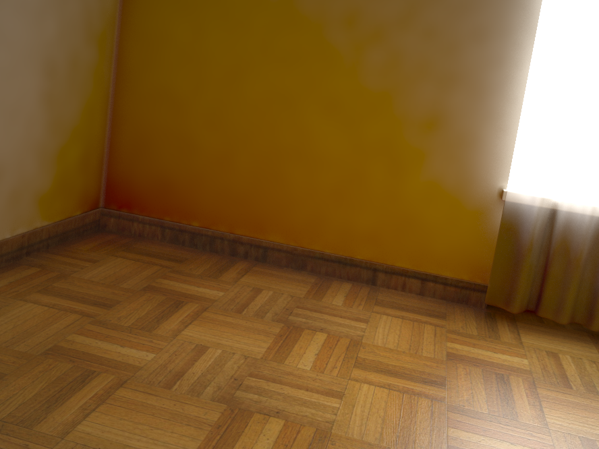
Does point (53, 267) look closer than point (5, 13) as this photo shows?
No

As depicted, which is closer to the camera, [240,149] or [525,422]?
[525,422]

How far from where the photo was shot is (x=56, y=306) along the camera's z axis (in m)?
1.88

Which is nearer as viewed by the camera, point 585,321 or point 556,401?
point 556,401

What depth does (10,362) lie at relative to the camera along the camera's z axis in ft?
5.06

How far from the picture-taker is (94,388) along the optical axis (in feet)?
4.85

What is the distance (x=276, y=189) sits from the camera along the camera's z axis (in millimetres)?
2471

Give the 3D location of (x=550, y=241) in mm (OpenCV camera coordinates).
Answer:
(930, 63, 2209)

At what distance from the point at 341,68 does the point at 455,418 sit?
1.35 meters

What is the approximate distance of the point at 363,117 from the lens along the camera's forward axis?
2.32 metres

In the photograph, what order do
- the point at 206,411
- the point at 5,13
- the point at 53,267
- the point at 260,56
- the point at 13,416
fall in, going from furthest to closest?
1. the point at 260,56
2. the point at 53,267
3. the point at 5,13
4. the point at 206,411
5. the point at 13,416

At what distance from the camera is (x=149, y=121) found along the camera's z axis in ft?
8.34

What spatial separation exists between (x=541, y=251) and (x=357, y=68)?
98 cm

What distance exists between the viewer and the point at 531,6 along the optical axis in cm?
209

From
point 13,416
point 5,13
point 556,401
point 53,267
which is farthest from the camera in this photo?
point 53,267

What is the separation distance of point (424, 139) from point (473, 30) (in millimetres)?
448

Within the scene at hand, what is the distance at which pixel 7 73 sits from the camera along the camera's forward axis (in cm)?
194

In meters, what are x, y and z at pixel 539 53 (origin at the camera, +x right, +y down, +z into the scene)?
(0.85, -0.60, 2.05)

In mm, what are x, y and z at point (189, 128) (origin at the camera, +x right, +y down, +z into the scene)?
(-464, -407, 2505)

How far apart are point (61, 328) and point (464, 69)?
163 centimetres

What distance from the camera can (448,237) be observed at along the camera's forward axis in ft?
7.69

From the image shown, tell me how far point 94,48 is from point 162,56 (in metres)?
0.27

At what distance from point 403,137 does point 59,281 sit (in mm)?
1351
